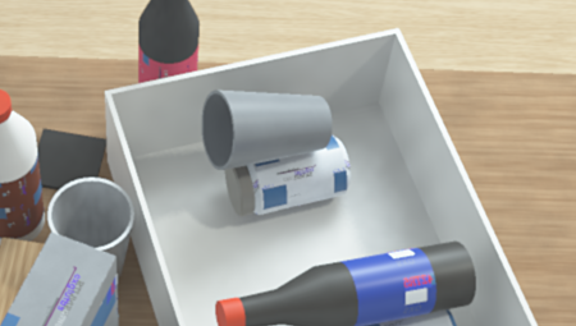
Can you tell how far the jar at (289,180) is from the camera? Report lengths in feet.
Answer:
Looks like 4.4 feet.
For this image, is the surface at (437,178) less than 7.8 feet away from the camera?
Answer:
yes
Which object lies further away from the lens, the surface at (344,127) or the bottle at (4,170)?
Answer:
That's the surface at (344,127).
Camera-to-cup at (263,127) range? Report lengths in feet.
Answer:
About 4.2 feet from the camera.
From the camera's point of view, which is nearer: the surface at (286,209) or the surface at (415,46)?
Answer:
It looks like the surface at (286,209) is nearer.
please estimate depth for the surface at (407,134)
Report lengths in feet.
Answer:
Depth: 4.6 feet.
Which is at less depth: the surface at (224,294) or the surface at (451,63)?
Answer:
The surface at (224,294) is closer.
